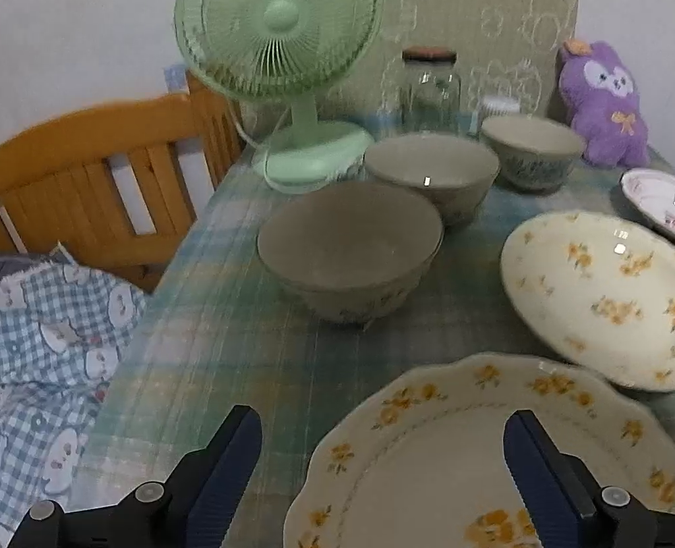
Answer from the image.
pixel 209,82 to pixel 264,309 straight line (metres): 0.26
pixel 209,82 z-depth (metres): 0.39
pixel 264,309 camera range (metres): 0.33
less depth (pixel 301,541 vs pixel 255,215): pixel 301,541
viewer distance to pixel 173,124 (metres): 0.63
